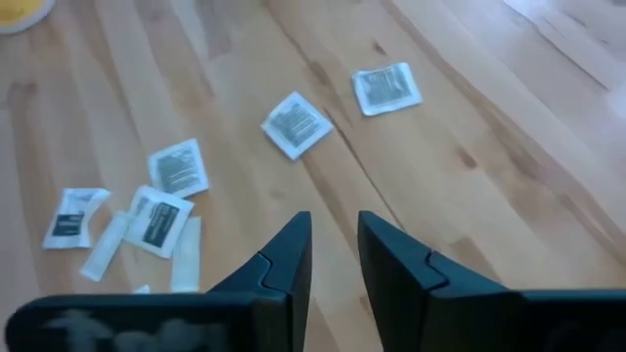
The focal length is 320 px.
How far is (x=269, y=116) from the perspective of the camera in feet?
1.016

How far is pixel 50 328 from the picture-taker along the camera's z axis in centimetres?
3.3

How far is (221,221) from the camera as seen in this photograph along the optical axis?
0.277m

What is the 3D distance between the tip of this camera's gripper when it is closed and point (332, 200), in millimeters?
165

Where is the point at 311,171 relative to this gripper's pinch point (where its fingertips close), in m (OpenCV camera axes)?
(-0.011, -0.021, 0.177)

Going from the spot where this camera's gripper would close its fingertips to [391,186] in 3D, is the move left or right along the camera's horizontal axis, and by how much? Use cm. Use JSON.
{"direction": "right", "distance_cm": 5.8}

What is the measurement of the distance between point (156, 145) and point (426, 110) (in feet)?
0.861

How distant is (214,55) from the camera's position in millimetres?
349

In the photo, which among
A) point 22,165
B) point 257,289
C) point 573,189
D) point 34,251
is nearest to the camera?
point 257,289

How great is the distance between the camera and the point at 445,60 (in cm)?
31.5

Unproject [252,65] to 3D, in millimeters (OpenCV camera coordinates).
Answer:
(-62, -116, 338)

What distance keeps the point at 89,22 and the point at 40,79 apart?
0.303ft

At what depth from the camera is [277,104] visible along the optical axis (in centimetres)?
31.6

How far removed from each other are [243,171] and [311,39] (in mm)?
163

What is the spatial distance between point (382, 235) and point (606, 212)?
0.266 meters

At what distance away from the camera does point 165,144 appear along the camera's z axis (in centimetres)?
31.2

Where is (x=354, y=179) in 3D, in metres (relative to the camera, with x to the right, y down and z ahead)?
(0.037, 0.005, 0.279)

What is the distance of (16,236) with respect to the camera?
29.0cm

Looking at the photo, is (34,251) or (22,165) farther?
(22,165)

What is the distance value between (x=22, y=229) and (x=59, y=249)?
4.7cm

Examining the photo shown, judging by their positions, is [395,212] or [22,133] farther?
[22,133]

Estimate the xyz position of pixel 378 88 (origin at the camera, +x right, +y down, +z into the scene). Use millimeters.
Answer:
(64, -83, 309)

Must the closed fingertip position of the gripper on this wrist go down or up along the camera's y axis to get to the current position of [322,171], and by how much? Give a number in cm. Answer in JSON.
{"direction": "up", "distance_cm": 2.1}

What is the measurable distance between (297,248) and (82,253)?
0.940 feet

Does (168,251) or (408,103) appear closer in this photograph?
(168,251)

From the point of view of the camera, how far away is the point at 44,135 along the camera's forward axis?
33.1 centimetres

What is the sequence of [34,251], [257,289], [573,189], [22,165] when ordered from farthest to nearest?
[22,165] → [34,251] → [573,189] → [257,289]
